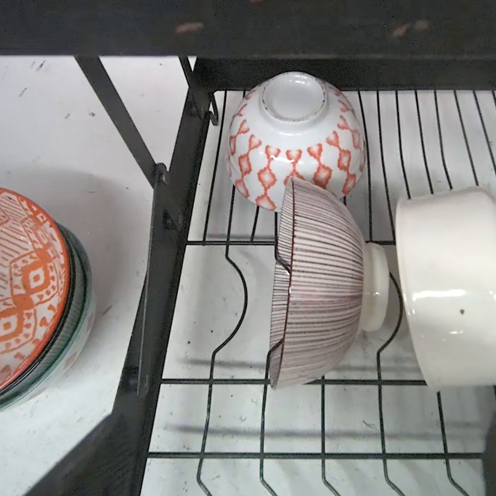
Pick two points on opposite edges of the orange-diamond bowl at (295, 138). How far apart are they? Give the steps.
Physical size: about 10.4 cm
Opposite edges: (227, 151), (362, 124)
Apparent size = sqrt((362 - 227)^2 + (151 - 124)^2) = 138 px
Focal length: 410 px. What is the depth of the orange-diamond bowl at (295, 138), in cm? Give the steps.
Distance = focal length * physical size / apparent size = 410 * 10.4 / 138 = 30.9 cm
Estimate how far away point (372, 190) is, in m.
0.346
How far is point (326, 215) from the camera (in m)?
0.210
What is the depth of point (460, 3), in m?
0.083
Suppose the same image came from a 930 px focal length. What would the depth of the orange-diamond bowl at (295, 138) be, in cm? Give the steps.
Distance = focal length * physical size / apparent size = 930 * 10.4 / 138 = 70.1 cm
